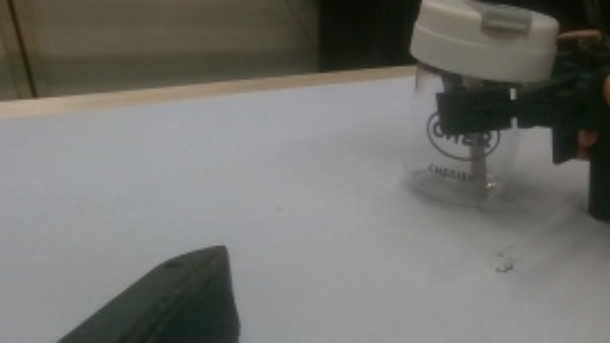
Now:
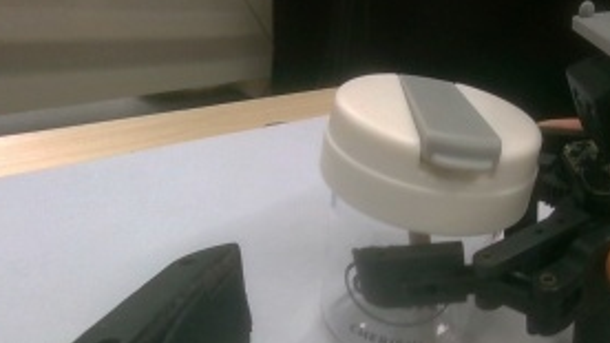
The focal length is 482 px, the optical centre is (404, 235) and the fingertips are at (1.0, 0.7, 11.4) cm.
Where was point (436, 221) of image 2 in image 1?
[491, 68]
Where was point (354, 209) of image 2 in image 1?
[436, 73]
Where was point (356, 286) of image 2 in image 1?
[436, 132]
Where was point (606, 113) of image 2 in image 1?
out of view
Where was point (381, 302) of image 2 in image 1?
[454, 130]
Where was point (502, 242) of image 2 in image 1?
[535, 85]
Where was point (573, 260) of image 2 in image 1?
[581, 82]
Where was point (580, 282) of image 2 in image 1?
[586, 96]
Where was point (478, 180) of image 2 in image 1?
[517, 40]
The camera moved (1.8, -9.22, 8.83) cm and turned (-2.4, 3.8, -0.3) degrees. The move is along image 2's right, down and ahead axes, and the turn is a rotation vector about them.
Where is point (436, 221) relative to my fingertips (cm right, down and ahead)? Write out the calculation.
Match in image 1: (491, 68)
Lens distortion: small
Corrected for the turn = (491, 68) rotated by (2.4, -3.8, 0.3) degrees = (460, 47)
Parallax in y = 47 − 221 = -174 px
Pixels from centre = 47 − 235 = -188 px
Depth = (focal length × move down − pixels from centre × move ahead) / parallax = (482 × (-9.22) − (-188) × 8.83) / (-174) = (-4444.04 − (-1660.04)) / (-174) = -2784 / (-174) = 16.0 cm
Right of the camera = (x − centre x) × depth / focal length = (436 − 404) × 16.0 / 482 = 1.1 cm
Down from the camera = (y − centre y) × depth / focal length = (221 − 235) × 16.0 / 482 = -0.5 cm
Offset = (right, down, depth) − fingertips = (1.1, -0.5, 16.0) − (1.0, 0.7, 11.4) = (0.1, -1.2, 4.6) cm
Between the fingers? no
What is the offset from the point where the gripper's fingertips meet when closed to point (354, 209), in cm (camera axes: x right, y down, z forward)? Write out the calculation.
Match in image 1: (436, 73)
Lens distortion: small
Corrected for the turn = (436, 73) rotated by (2.4, -3.8, 0.3) degrees = (405, 51)
Parallax in y = 51 − 209 = -158 px
Pixels from centre = 51 − 235 = -184 px
Depth = (focal length × move down − pixels from centre × move ahead) / parallax = (482 × (-9.22) − (-184) × 8.83) / (-158) = (-4444.04 − (-1624.72)) / (-158) = -2819.32 / (-158) = 17.8 cm
Right of the camera = (x − centre x) × depth / focal length = (354 − 404) × 17.8 / 482 = -1.8 cm
Down from the camera = (y − centre y) × depth / focal length = (209 − 235) × 17.8 / 482 = -1.0 cm
Offset = (right, down, depth) − fingertips = (-1.8, -1.0, 17.8) − (1.0, 0.7, 11.4) = (-2.8, -1.7, 6.4) cm
Between the fingers? no
